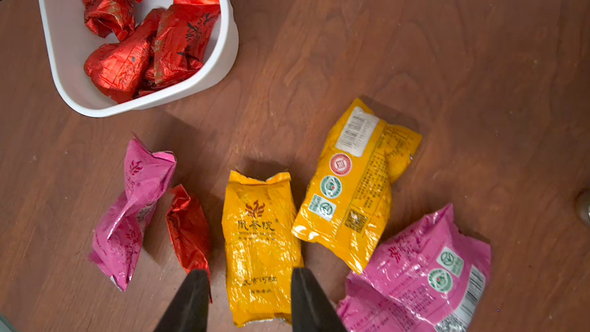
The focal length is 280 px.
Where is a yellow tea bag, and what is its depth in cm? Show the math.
Pixel: (369, 148)
Edge pixels: (328, 248), (381, 120)
Apparent span = √((381 - 328)² + (248 - 120)²) = 139 px
Physical span ≈ 9.4 cm
Depth = focal length × physical span / apparent span = 280 × 9.4 / 139 = 18.9 cm
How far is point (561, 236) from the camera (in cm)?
19.4
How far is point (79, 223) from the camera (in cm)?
30.1
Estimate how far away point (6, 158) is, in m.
0.334
